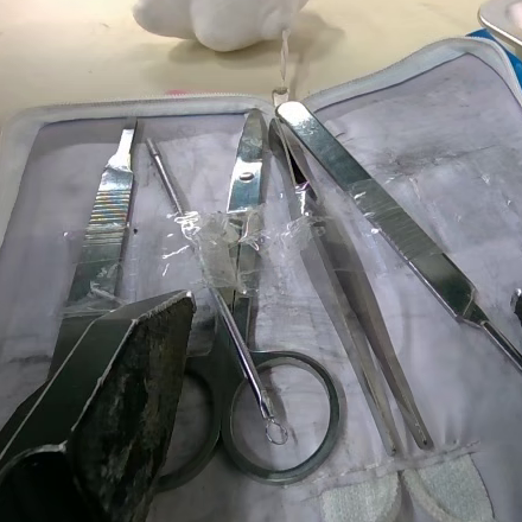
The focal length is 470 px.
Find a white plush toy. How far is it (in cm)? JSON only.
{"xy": [229, 23], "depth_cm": 21.1}
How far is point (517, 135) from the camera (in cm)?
13.9
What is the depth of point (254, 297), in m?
0.109
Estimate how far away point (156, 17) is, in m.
0.217
